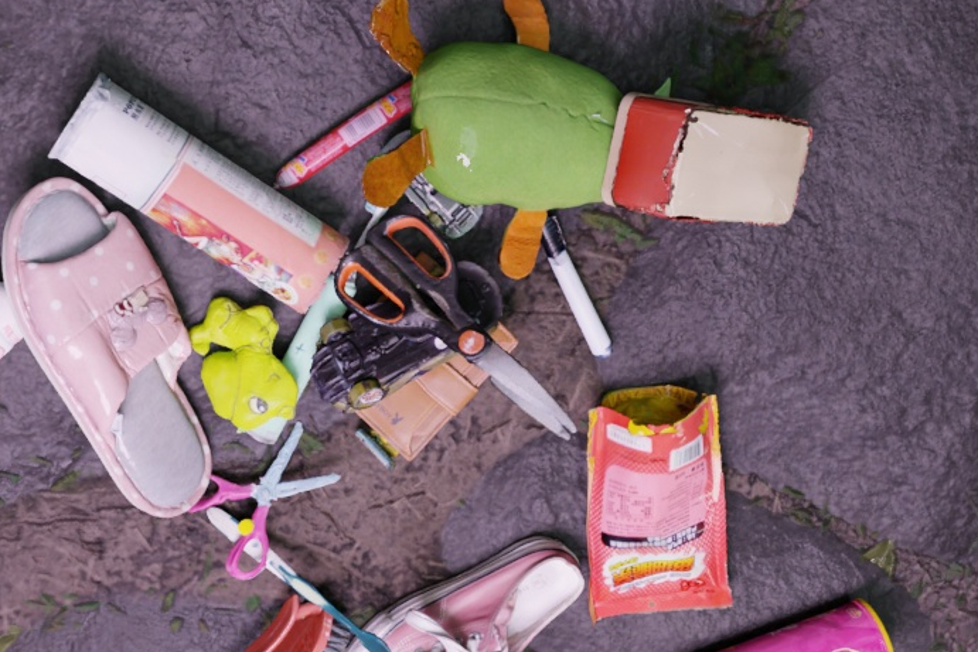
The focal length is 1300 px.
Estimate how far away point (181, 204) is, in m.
0.911
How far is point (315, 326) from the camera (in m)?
0.998
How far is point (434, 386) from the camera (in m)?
1.002
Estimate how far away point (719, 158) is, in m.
0.928
